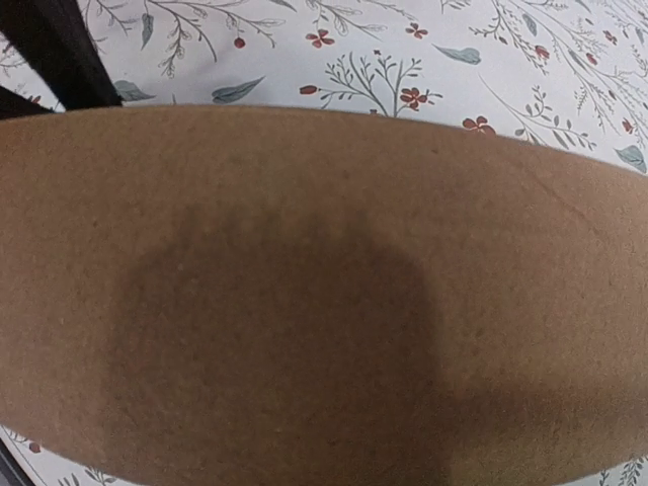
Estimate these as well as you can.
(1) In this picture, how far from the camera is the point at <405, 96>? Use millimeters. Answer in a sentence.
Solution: From the lens, the point at <405, 96> is about 152 millimeters away.
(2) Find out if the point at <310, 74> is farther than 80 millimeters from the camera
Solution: yes
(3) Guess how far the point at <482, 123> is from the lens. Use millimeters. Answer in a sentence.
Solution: The point at <482, 123> is at a depth of 151 millimeters.
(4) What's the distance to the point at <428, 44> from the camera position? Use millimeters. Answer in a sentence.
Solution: Relative to the camera, the point at <428, 44> sits at a depth of 162 millimeters.
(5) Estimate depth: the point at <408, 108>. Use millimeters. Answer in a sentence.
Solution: From where the picture was taken, the point at <408, 108> is about 151 millimeters away.
